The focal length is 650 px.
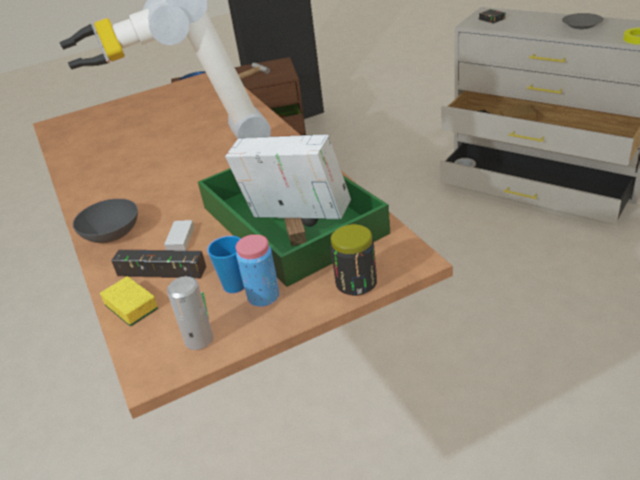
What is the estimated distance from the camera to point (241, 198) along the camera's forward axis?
61.17 inches

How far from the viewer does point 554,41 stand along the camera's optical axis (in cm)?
258.9

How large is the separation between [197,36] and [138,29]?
0.132 metres

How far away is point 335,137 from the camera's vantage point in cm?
357.4

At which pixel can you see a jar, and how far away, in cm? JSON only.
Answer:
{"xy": [353, 260], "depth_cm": 117.2}

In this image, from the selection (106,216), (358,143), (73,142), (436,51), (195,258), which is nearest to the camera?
(195,258)

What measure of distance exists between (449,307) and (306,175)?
1289mm

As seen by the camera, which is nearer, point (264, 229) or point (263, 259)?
point (263, 259)

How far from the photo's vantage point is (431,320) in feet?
7.723

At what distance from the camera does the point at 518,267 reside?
8.304ft

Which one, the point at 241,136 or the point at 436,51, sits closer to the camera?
the point at 241,136

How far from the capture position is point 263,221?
146.4cm

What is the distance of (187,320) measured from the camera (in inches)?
43.91

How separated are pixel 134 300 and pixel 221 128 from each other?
0.777m

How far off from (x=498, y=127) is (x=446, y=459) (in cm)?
144.7

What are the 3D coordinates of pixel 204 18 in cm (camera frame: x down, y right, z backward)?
(-49.7, -25.9, -145.8)

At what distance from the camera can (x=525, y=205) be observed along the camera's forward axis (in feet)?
9.369

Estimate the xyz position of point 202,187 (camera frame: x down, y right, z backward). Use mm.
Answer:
(-120, -268, -1482)
